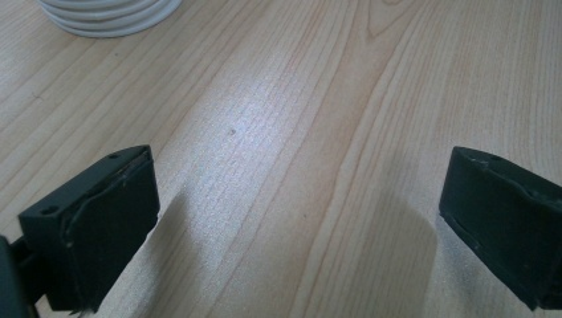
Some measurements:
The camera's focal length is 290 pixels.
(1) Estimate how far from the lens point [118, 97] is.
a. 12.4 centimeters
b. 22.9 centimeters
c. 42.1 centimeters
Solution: a.
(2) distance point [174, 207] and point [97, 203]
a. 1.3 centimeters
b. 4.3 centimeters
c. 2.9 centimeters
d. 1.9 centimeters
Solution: b.
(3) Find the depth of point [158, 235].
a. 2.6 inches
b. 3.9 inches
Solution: b.
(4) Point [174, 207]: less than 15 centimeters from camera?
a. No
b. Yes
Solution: b.
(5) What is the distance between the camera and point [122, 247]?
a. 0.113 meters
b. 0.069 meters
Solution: b.
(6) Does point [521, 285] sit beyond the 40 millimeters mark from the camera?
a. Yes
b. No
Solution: a.
